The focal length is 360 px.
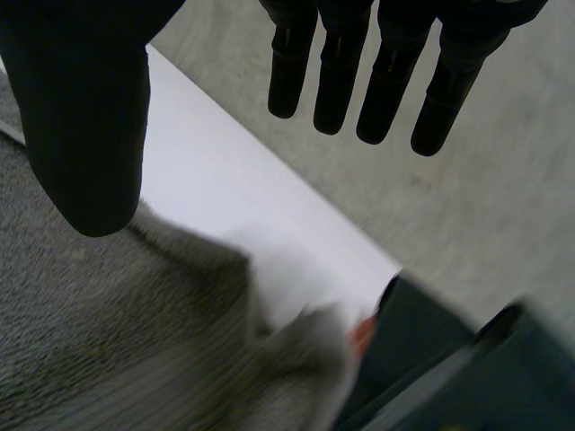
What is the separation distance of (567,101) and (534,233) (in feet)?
0.557

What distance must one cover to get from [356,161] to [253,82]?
0.651 feet

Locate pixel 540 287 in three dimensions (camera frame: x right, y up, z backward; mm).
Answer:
(357, -105, -489)

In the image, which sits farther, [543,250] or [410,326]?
[543,250]

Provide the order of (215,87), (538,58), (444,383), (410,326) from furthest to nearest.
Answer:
(215,87) > (538,58) > (410,326) > (444,383)

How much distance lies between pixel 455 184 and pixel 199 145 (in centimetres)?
35.0

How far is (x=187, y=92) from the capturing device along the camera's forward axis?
51.9 cm

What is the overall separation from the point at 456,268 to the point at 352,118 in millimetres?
270

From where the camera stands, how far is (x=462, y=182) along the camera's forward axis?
1.599 ft

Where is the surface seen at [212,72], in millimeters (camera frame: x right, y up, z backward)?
(-115, 225, -565)

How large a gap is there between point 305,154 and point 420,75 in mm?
193

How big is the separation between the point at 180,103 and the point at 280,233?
0.247 meters

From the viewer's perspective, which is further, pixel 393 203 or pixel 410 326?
pixel 393 203

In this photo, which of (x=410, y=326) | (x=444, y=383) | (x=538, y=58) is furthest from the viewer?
(x=538, y=58)

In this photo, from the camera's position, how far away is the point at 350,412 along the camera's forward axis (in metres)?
0.144

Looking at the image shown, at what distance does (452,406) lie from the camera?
122 mm

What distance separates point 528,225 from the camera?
1.546 feet

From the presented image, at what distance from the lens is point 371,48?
487mm

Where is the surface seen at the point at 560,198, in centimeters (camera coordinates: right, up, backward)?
(35.3, 1.7, -44.8)

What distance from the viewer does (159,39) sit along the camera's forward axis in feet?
1.919

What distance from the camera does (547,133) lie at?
0.433 meters

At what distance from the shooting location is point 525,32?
41.3 centimetres
